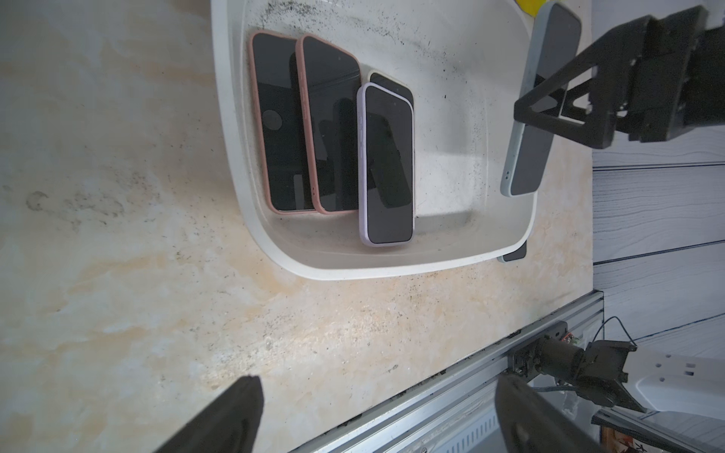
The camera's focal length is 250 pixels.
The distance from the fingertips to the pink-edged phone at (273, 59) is 23.4 centimetres.
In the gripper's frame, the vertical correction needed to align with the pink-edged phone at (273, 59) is 11.6 centimetres up.
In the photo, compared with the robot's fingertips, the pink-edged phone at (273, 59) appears higher.
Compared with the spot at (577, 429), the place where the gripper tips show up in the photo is higher.
